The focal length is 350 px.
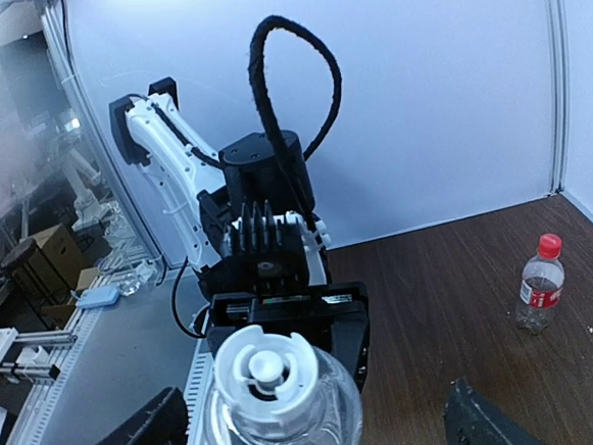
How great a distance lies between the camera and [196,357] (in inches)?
22.51

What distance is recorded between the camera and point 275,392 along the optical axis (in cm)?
9.2

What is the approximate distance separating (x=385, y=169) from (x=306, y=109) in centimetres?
20.4

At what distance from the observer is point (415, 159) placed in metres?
0.680

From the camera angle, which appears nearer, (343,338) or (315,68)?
(343,338)

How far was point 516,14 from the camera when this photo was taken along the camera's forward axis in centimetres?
50.8

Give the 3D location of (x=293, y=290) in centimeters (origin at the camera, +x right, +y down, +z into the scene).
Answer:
(-0.2, 3.9, 19.5)

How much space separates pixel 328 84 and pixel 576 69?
0.531 metres

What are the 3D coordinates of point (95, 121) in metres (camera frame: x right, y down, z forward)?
(-0.434, -0.216, 0.640)

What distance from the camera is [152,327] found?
67.6 centimetres

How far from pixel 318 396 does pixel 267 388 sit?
0.60 inches

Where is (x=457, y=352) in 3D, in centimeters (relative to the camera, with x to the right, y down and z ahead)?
(23.2, 18.8, 43.9)

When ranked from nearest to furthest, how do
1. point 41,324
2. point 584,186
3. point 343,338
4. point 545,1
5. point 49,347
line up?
point 343,338
point 545,1
point 584,186
point 49,347
point 41,324

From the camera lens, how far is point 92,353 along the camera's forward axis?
25.46 inches

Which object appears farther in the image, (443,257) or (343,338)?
(443,257)

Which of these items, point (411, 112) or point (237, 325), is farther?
point (411, 112)

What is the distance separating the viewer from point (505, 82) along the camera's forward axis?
0.584 metres

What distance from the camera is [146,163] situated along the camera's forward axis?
458 mm

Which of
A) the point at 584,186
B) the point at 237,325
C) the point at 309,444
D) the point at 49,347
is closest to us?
the point at 309,444

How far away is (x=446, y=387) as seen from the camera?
0.400 metres

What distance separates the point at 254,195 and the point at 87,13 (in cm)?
62.2

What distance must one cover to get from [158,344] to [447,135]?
2.367 ft

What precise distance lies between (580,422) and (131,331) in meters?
0.824
